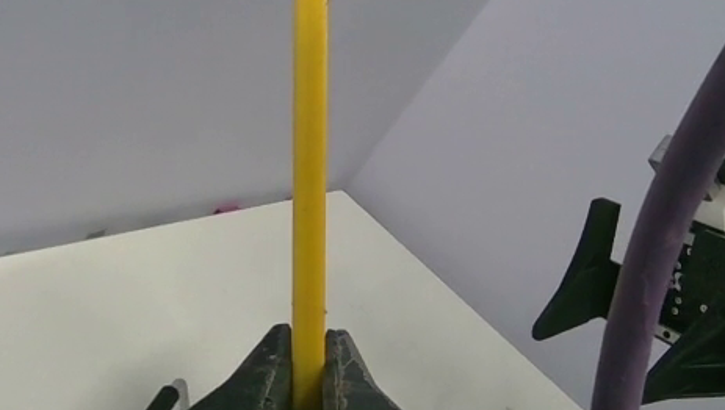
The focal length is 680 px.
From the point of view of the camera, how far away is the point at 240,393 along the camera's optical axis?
100 mm

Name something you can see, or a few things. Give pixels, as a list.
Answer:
- purple cable (677, 208)

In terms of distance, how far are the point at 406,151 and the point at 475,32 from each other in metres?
0.196

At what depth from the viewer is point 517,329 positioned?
3.321 feet

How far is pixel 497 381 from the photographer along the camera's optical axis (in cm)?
84.9

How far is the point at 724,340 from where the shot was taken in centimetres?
45.5

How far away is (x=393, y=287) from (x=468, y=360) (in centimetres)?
13.4

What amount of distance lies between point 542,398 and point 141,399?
23.78 inches

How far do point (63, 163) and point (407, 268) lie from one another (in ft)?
1.872

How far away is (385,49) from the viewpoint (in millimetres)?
813

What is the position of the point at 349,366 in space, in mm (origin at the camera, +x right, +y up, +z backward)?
(-2, -28, -115)

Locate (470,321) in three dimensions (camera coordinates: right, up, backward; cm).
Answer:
(15.2, -16.6, -95.4)

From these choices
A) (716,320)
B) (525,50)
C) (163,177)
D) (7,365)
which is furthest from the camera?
(525,50)

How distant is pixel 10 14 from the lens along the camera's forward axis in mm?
362

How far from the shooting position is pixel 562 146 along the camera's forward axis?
96.5cm

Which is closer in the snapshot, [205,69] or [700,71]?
[205,69]

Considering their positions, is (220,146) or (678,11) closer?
(220,146)

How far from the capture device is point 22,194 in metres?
0.475
